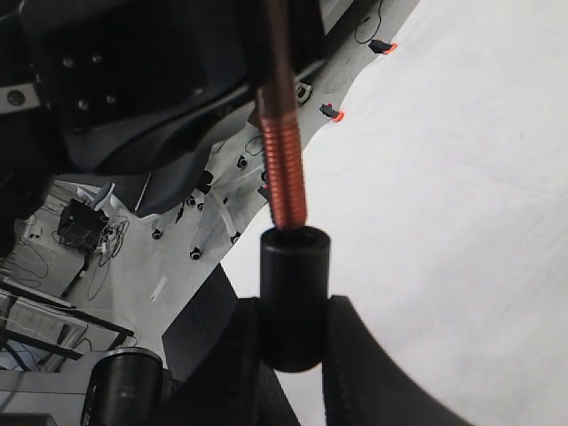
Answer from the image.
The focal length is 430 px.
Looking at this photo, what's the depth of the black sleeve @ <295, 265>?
about 0.100 meters
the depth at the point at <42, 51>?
about 0.090 meters
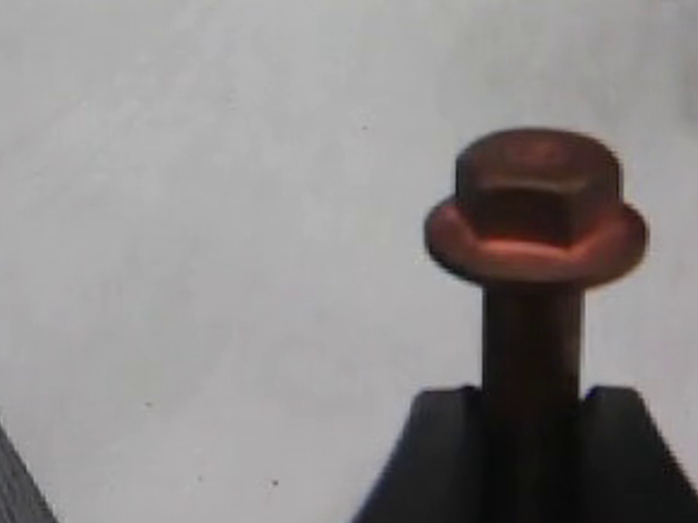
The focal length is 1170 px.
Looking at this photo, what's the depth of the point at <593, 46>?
about 0.437 meters
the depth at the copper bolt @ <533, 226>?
about 0.093 meters
